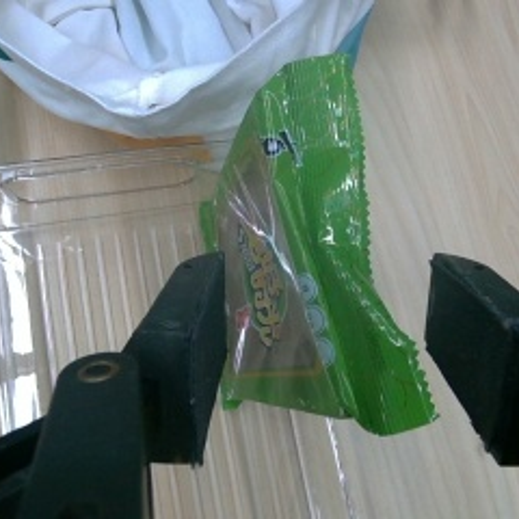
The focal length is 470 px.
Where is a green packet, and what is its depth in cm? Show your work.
Pixel: (321, 355)
Edge pixels: (253, 97), (332, 416)
Apparent span = sqrt((332 - 253)**2 + (416 - 97)**2) = 329 px
Physical span ~ 10.4 cm
Depth = focal length * physical span / apparent span = 470 * 10.4 / 329 = 14.9 cm
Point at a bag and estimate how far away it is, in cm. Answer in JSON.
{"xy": [72, 59], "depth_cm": 25.0}
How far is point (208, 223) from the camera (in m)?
0.262
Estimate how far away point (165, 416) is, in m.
0.073
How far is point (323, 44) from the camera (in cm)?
22.8
